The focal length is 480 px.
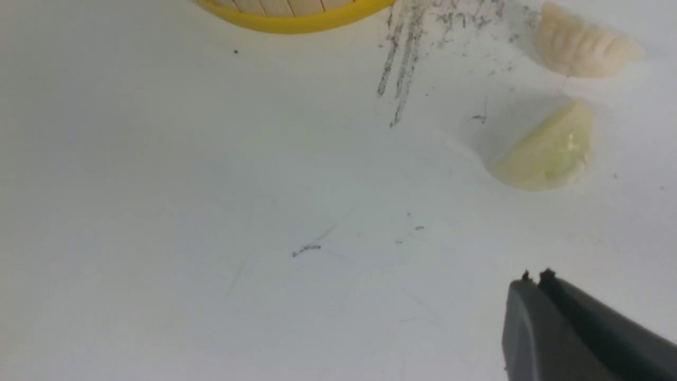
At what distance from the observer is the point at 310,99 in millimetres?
291

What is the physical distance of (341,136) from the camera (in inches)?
11.00

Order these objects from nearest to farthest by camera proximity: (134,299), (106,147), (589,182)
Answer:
(589,182), (134,299), (106,147)

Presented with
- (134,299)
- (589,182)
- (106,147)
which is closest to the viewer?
(589,182)

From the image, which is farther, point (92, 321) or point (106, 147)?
point (106, 147)

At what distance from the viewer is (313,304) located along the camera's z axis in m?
0.254

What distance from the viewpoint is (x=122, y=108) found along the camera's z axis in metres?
0.316

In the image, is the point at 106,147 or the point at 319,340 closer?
the point at 319,340

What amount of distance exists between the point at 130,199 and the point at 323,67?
143mm

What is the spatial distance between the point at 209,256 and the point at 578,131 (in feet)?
0.673

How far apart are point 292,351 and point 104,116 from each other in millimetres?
199

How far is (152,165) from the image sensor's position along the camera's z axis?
29.9cm

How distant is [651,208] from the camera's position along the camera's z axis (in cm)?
23.4

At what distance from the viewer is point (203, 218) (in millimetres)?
281

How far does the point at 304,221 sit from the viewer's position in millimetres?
268

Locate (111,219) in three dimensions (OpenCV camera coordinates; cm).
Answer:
(-14.5, 1.2, 29.4)

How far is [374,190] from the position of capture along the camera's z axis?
0.266 meters

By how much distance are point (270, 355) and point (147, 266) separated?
92mm

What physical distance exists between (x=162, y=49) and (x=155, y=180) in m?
0.094

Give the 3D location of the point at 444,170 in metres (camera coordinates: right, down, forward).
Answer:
(0.052, -0.016, 0.261)

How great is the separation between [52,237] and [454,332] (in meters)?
0.247

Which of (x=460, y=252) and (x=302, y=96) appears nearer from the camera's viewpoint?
(x=460, y=252)

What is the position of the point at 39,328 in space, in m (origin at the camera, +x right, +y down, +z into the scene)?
(-0.182, 0.076, 0.283)
